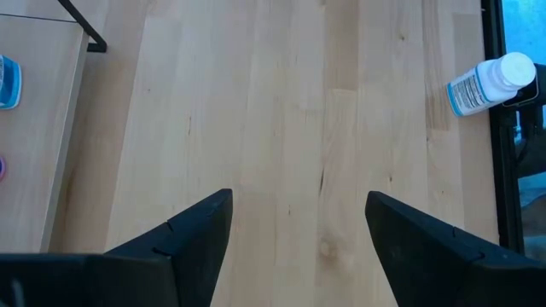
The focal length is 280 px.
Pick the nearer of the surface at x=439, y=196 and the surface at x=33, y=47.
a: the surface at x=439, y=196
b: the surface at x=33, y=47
b
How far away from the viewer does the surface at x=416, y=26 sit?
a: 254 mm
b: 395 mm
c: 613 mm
b
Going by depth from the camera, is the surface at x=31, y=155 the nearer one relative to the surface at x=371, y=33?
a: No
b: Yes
b
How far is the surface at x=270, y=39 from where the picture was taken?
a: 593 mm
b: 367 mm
b
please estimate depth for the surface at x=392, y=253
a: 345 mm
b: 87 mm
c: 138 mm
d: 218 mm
b
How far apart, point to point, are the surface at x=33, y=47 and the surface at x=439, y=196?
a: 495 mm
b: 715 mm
a
